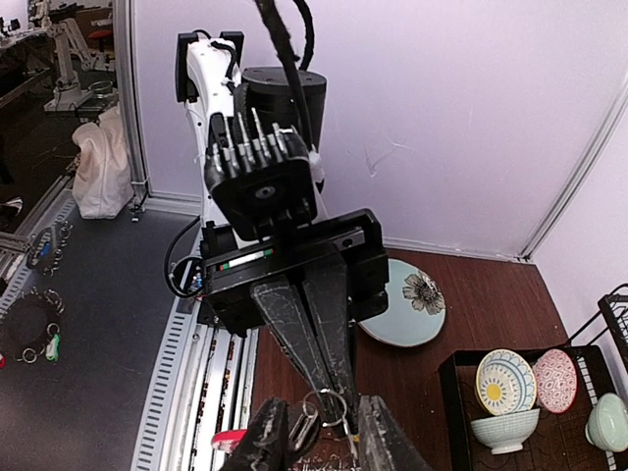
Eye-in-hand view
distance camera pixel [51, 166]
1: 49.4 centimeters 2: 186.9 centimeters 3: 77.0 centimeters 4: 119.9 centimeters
2: 186.9 centimeters

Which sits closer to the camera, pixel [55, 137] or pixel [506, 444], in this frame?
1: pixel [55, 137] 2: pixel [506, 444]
2: pixel [506, 444]

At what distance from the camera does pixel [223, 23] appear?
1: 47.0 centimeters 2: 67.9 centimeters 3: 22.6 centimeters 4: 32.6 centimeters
1: 47.0 centimeters

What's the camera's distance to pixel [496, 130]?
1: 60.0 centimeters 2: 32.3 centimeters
1: 60.0 centimeters

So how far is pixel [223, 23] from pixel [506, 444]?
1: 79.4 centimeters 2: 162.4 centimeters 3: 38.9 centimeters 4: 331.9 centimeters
1: 79.4 centimeters

